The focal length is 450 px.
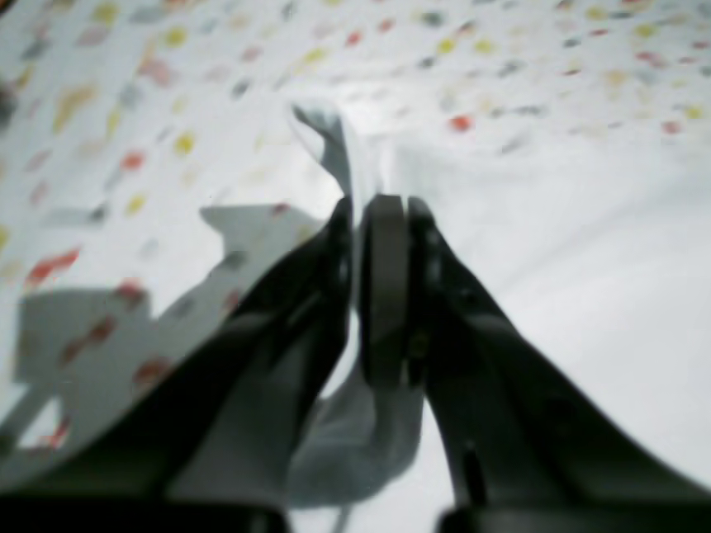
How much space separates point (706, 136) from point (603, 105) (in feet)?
0.229

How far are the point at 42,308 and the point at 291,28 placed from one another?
194 mm

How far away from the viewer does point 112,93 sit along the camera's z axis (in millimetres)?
230

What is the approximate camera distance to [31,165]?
20.9 centimetres

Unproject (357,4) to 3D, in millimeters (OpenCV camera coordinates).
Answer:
(1, -162, 276)

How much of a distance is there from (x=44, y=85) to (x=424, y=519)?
0.263 meters

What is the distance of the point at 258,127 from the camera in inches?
9.13

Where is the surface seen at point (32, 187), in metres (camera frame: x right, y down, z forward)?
(-0.143, -0.035, 0.205)

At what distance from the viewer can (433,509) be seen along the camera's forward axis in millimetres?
169

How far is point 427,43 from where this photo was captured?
0.887 ft

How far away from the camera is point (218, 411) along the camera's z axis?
2.36 inches

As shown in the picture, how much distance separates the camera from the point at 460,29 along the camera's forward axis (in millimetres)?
279

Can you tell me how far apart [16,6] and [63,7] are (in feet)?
0.075

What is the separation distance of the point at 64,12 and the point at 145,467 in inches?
11.13

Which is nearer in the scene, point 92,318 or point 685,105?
point 92,318

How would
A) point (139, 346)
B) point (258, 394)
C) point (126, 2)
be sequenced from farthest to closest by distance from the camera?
point (126, 2) → point (139, 346) → point (258, 394)

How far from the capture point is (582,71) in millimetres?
278

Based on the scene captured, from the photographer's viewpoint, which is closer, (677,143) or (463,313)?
(463,313)

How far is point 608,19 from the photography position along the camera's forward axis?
30.3 centimetres

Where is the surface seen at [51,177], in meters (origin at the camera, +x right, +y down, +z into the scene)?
(-0.137, -0.040, 0.208)

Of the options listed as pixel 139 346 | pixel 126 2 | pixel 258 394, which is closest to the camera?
pixel 258 394

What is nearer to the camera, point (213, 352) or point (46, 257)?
point (213, 352)

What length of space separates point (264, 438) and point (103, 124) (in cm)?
20.6
